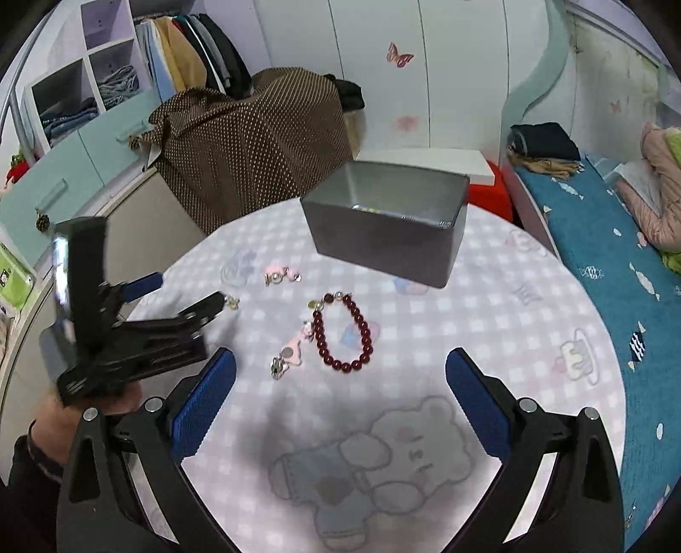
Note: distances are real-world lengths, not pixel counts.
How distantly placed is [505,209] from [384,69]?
0.843 m

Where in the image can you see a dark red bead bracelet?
[345, 332]

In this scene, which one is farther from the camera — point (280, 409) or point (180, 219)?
point (180, 219)

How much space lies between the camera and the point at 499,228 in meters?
0.260

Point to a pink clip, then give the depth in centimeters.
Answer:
(292, 355), 20.5 centimeters

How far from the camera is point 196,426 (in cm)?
6.8

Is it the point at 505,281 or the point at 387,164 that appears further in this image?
the point at 387,164

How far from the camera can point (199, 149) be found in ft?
2.090

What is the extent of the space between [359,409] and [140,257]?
843 mm

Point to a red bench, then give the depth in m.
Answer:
(494, 192), 0.916 m

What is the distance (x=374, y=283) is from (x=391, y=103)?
3.906ft

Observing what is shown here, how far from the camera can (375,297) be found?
0.768 feet

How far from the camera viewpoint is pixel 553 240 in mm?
612

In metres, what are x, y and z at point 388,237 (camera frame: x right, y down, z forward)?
(0.040, -0.033, 0.213)

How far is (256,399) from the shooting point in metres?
0.186

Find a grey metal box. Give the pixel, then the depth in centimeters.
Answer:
(385, 221), 20.3 centimeters

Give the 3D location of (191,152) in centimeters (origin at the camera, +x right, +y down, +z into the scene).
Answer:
(-45.3, -38.1, 64.8)

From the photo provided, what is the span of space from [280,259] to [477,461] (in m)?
0.272

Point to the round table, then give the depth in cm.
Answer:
(511, 340), 17.5 cm

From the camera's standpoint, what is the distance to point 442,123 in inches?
41.70

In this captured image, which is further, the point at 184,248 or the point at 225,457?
the point at 184,248

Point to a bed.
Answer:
[617,238]

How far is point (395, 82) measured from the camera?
3.175 ft
